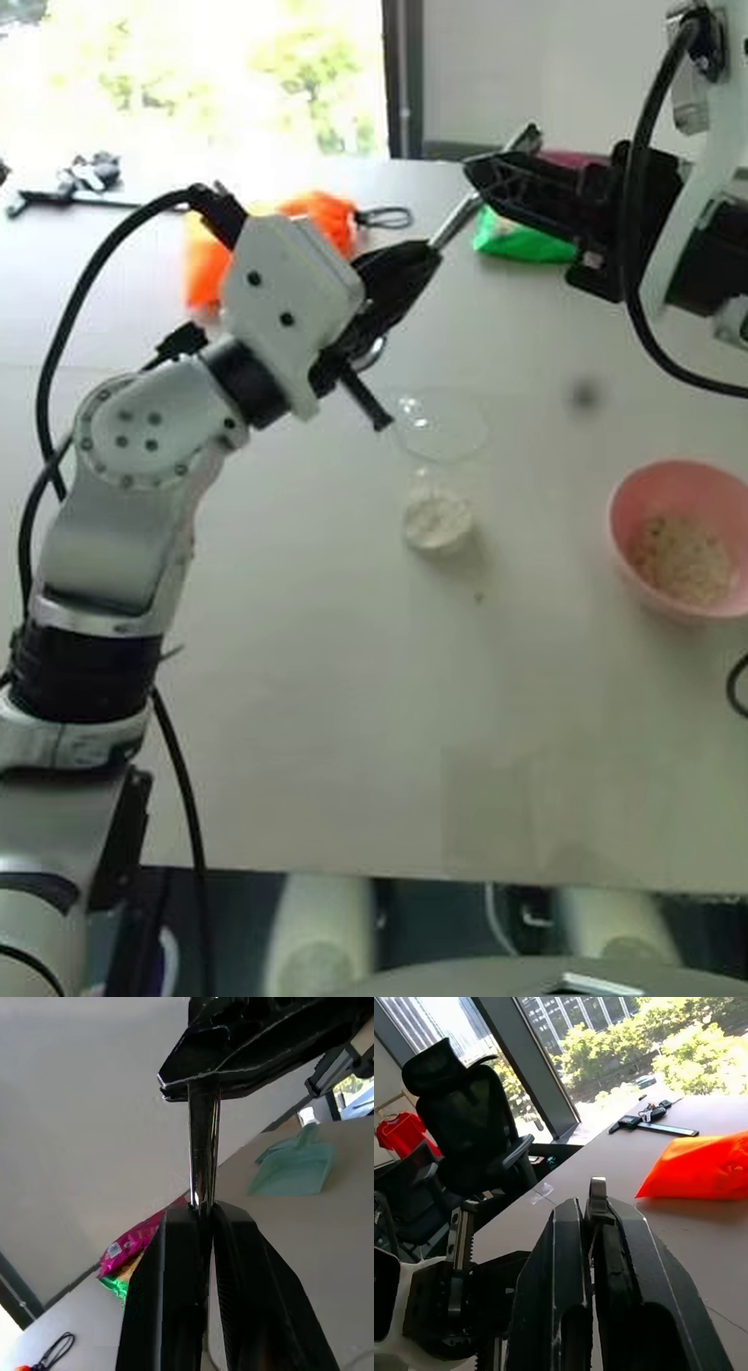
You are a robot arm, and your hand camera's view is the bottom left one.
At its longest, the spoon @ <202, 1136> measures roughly 4 cm.
